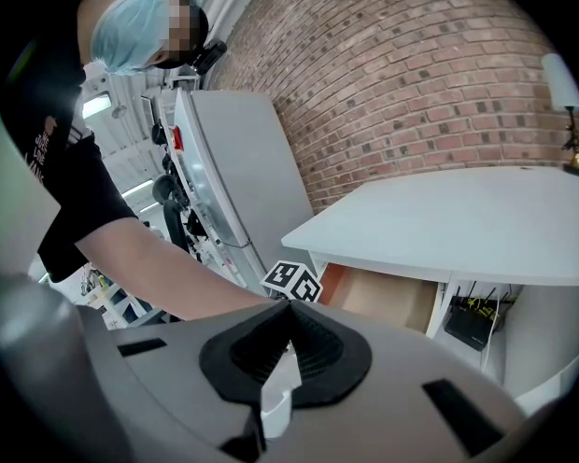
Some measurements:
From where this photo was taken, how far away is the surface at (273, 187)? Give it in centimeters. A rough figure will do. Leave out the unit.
75
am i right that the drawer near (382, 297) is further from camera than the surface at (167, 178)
No
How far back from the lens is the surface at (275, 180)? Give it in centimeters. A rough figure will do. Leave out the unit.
76
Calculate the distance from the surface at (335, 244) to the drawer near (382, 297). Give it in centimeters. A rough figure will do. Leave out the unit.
24
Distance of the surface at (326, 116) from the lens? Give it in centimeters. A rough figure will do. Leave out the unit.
63
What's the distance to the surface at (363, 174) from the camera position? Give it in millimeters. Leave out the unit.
661
